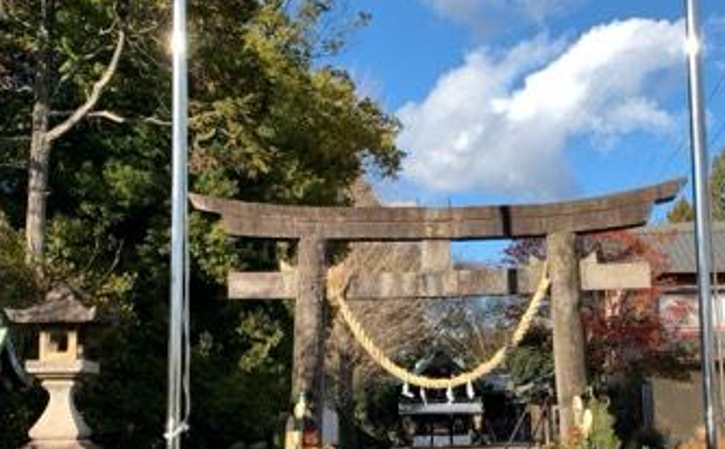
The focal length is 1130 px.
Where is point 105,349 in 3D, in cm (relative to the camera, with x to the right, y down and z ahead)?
(-431, 212, 1940)

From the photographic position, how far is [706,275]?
37.6 ft

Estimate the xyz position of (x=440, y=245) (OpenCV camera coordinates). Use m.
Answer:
(1.16, 0.31, 16.60)

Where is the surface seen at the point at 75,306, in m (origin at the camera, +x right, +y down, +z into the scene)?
(-3.42, 0.98, 13.81)

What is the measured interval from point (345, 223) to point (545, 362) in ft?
87.0

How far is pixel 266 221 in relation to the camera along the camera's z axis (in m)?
16.3

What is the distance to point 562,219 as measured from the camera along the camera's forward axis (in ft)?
52.9

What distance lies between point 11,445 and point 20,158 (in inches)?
252

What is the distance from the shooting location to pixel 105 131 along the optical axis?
74.2ft

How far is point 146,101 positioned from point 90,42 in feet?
6.20

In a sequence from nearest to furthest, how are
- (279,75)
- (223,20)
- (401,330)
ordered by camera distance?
1. (223,20)
2. (279,75)
3. (401,330)

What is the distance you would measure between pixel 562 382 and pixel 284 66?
1369 cm

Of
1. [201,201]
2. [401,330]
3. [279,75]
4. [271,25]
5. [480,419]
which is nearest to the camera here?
[201,201]

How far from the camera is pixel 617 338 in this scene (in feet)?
94.6

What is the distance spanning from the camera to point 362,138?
92.0ft

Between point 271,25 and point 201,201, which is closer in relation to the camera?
point 201,201

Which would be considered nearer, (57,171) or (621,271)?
(621,271)

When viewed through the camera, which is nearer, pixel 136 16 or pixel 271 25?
pixel 136 16

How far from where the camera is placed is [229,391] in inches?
859

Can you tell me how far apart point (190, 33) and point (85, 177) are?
3.48m

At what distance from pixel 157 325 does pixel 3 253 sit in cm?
397

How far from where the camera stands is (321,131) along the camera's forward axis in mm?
26372

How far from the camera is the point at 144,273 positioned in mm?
21789
